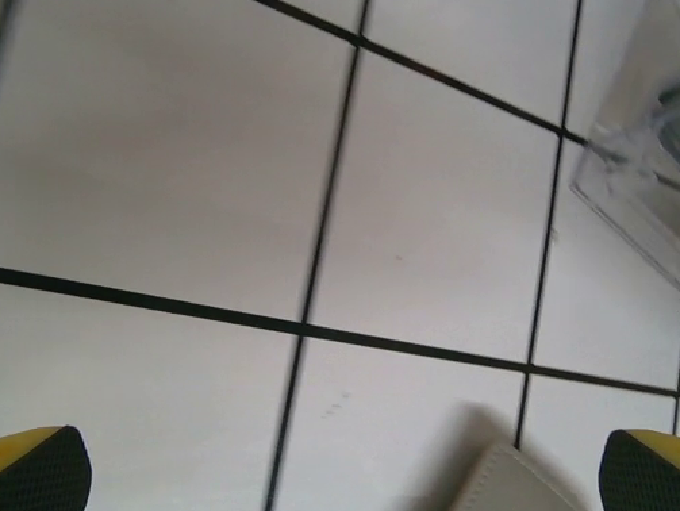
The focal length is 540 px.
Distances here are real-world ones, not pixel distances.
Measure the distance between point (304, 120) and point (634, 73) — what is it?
6.73 inches

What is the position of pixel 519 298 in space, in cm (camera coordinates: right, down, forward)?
(7.1, 1.7, 21.3)

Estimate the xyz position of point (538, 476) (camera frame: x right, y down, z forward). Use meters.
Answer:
(0.074, 0.082, 0.197)

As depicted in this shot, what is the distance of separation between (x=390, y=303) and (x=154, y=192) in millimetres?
85

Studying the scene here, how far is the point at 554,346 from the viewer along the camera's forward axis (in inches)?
8.68

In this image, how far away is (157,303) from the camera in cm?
15.2

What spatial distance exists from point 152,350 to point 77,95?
0.07 meters

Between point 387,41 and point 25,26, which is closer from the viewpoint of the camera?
point 25,26

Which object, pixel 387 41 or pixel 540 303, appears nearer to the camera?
pixel 387 41

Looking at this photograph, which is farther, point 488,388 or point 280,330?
point 488,388

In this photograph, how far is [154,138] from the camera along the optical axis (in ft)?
0.50

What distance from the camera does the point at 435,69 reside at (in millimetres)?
198

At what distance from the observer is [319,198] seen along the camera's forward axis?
0.18 metres

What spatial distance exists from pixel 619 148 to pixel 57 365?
0.23m

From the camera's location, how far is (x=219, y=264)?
0.526ft

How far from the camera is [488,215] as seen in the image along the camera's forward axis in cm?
20.7

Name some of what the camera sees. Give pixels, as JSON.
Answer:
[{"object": "clear tray", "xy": [677, 161]}]

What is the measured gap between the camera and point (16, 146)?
0.14 m
